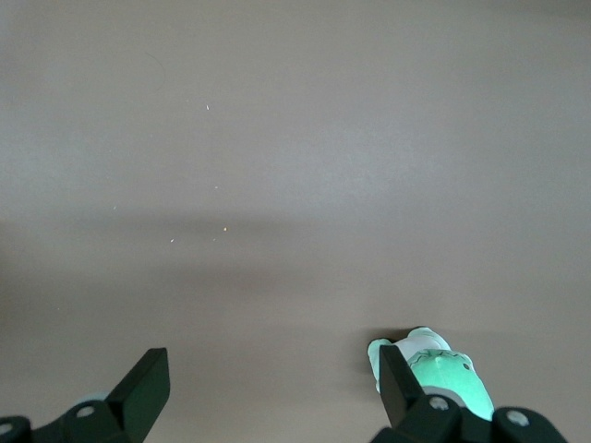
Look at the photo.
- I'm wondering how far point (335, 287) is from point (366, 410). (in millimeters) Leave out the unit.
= 204
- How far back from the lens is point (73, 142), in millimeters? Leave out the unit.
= 522
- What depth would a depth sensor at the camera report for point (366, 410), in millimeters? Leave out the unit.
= 558
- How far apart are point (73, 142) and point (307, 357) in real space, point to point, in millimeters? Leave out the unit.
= 477
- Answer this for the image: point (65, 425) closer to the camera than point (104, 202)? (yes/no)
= Yes
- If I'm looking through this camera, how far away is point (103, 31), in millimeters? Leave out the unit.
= 507
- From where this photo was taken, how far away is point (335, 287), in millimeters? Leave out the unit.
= 541
